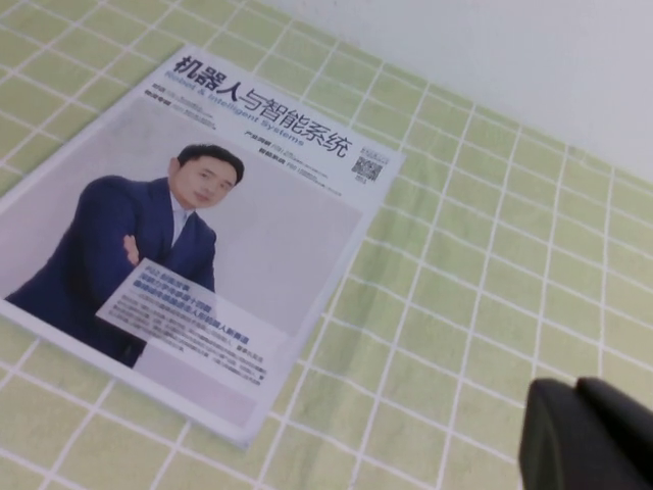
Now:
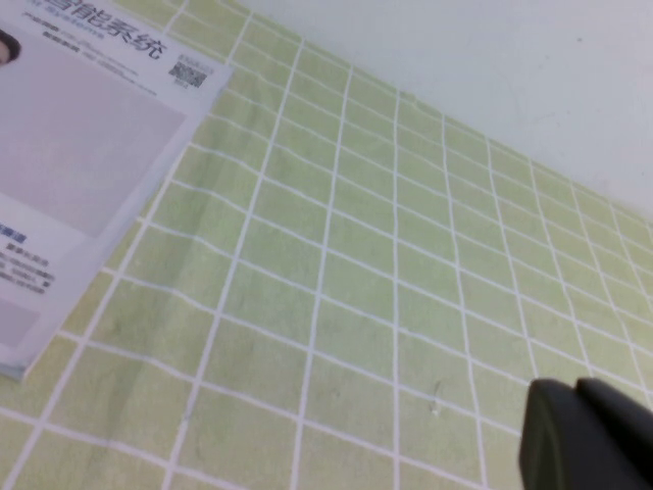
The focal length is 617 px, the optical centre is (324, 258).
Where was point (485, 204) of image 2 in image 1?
[643, 271]
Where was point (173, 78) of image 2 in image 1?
[355, 174]
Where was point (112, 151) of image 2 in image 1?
[307, 255]
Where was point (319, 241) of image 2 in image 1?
[467, 325]
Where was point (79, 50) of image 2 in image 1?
[284, 162]
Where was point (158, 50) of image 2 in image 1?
[345, 147]
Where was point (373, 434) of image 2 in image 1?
out of view
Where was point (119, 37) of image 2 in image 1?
[315, 140]
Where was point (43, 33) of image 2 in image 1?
[259, 149]
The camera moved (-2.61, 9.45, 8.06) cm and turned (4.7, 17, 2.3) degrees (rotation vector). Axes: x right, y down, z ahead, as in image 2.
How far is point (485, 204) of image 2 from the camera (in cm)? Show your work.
Match in image 1: (643, 271)
Lens distortion: small
Without the rotation = (643, 271) rotated by (-4.7, -17, -2.3) degrees = (439, 310)
Disparity in y = 310 - 204 = 106 px
Pixels from centre = 310 - 258 = 52 px
Depth = (focal length × move down - pixels from centre × move ahead) / disparity = (617 × 9.45 - 52 × 8.06) / 106 = (5830.65 - 419.12) / 106 = 5411.53 / 106 = 51.1 cm
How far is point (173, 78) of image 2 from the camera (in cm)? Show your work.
Match in image 1: (355, 174)
Lens distortion: small
Without the rotation = (355, 174) rotated by (-4.7, -17, -2.3) degrees = (167, 226)
Disparity in y = 226 - 78 = 148 px
Pixels from centre = 226 - 258 = -32 px
Depth = (focal length × move down - pixels from centre × move ahead) / disparity = (617 × 9.45 - (-32) × 8.06) / 148 = (5830.65 - (-257.92)) / 148 = 6088.57 / 148 = 41.1 cm
